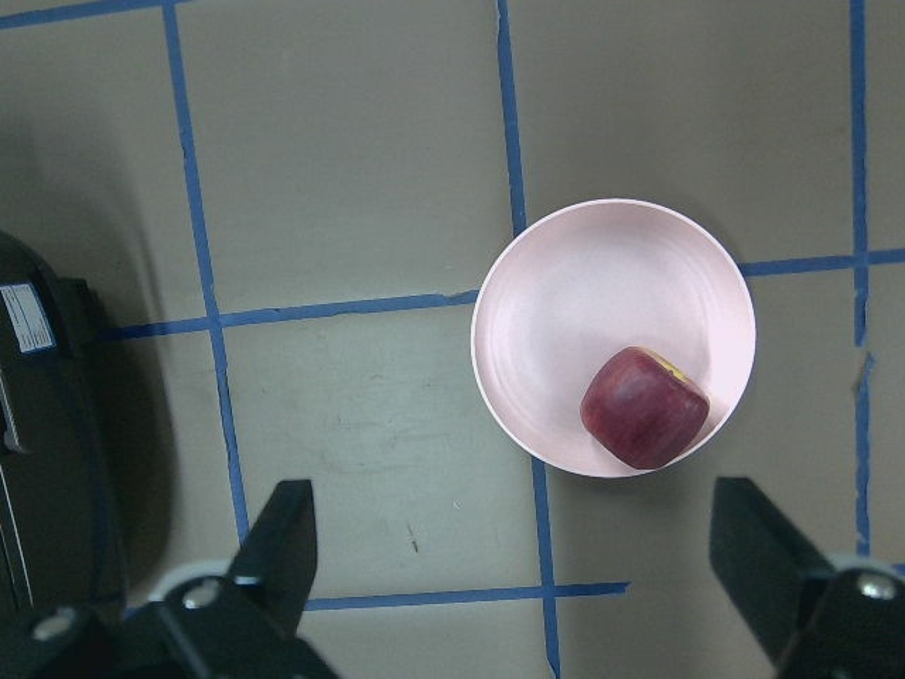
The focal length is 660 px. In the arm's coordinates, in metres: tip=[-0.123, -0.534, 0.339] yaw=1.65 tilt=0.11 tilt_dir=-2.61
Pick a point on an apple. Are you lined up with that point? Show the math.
Apple: at (642, 409)
Spot straight below the gripper: (511, 341)
Gap right in the picture: about 0.081 m
Gap up in the picture: about -0.036 m
Picture right, in the arm's axes = (cos(yaw), sin(yaw)) = (cos(1.65), sin(1.65)) = (-0.079, 0.997)
Picture up, in the arm's axes = (-sin(yaw), cos(yaw)) = (-0.997, -0.079)
Move = gap right * picture right + gap up * picture up = 0.081 * (-0.079, 0.997) + (-0.036) * (-0.997, -0.079) = (0.029, 0.084) m
Goal = tip + move = (-0.123, -0.534) + (0.029, 0.084) = (-0.094, -0.450) m
Length of the move = sqrt(0.029^2 + 0.084^2) = 0.089 m
Lined up (within 0.02 m)? 0.089 >= 0.02, so no
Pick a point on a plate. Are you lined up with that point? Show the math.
Plate: at (564, 324)
Spot straight below the gripper: (511, 341)
Gap right in the picture: about 0.039 m
Gap up in the picture: about 0.012 m
Picture right, in the arm's axes = (cos(yaw), sin(yaw)) = (cos(1.65), sin(1.65)) = (-0.079, 0.997)
Picture up, in the arm's axes = (-sin(yaw), cos(yaw)) = (-0.997, -0.079)
Move = gap right * picture right + gap up * picture up = 0.039 * (-0.079, 0.997) + 0.012 * (-0.997, -0.079) = (-0.015, 0.038) m
Goal = tip + move = (-0.123, -0.534) + (-0.015, 0.038) = (-0.138, -0.496) m
Length of the move = sqrt((-0.015)^2 + 0.038^2) = 0.041 m
Lined up (within 0.02 m)? 0.041 >= 0.02, so no
